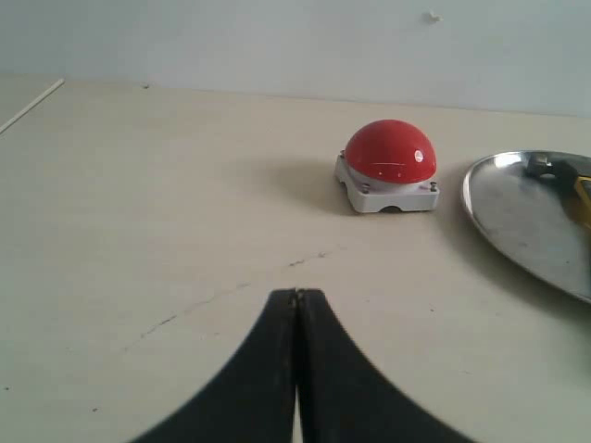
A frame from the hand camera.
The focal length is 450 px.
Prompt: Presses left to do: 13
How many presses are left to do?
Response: There are 13 presses left to do.

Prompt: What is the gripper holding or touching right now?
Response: The gripper doesn't appear to be holding or touching anything.

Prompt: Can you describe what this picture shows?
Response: A light-coloured tabletop has a red domed button on a white base and, at the right edge, part of a round silver dish with dark and yellow items on it, while a dark gripper reaches in from the bottom.

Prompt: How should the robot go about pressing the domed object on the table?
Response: It should close its gripper and push straight down on the middle of the dome, gently enough that the base doesn't slide.

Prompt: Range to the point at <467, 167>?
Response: 54.4 centimeters

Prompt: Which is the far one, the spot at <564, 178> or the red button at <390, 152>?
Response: the spot at <564, 178>

